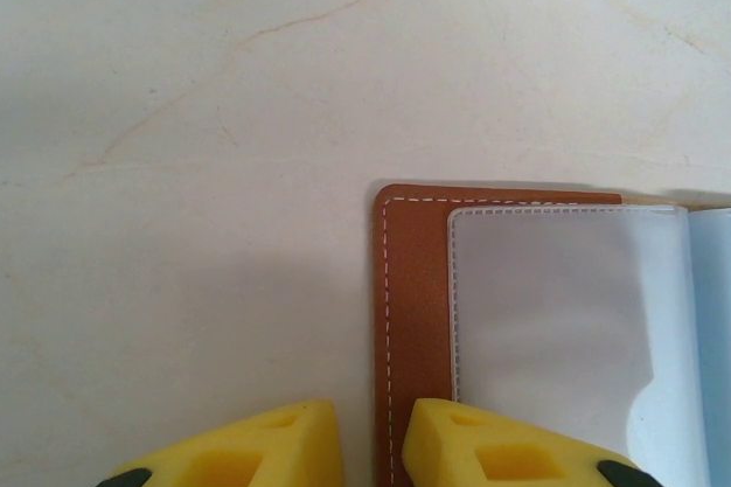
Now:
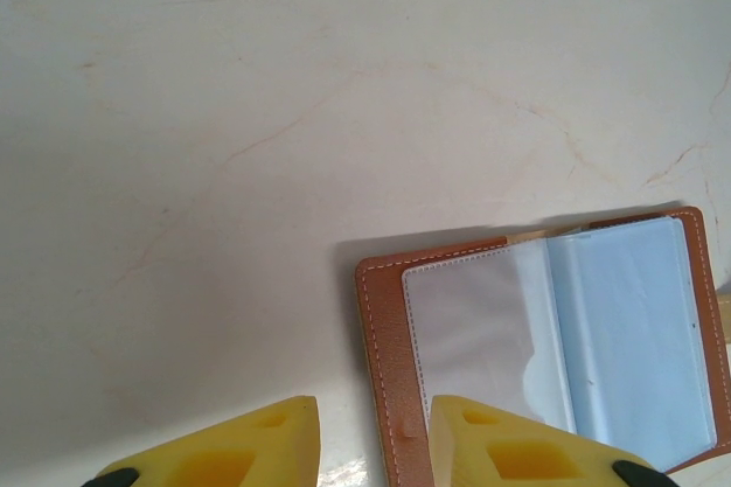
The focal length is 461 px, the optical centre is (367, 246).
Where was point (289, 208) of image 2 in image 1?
[330, 116]
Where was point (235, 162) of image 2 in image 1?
[262, 42]
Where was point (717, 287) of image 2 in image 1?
out of view
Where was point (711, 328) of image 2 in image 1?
out of view
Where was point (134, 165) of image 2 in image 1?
[120, 22]
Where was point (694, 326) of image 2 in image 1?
out of view
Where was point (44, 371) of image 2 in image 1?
out of view
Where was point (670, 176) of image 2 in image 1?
out of view
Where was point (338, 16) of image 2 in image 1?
out of view
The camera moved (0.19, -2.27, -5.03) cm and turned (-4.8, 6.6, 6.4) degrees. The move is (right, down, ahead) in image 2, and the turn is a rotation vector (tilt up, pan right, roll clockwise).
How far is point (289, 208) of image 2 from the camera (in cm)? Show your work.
Same point in image 1: (330, 116)
Lens distortion: small
With the camera's turn undone = (330, 116) rotated by (4.8, -6.6, -6.4) degrees = (257, 79)
Shift in y = 79 - 208 = -129 px
Pixels from centre = 79 - 246 = -167 px
Depth = (focal length × move down - pixels from centre × move ahead) / shift = (461 × (-2.27) - (-167) × (-5.03)) / (-129) = (-1046.47 - 840.01) / (-129) = -1886.48 / (-129) = 14.6 cm
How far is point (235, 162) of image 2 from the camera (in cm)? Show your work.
Same point in image 1: (262, 42)
Lens distortion: small
With the camera's turn undone = (262, 42) rotated by (4.8, -6.6, -6.4) degrees = (172, 2)
Shift in y = 2 - 162 = -160 px
Pixels from centre = 2 - 246 = -244 px
Depth = (focal length × move down - pixels from centre × move ahead) / shift = (461 × (-2.27) - (-244) × (-5.03)) / (-160) = (-1046.47 - 1227.32) / (-160) = -2273.79 / (-160) = 14.2 cm
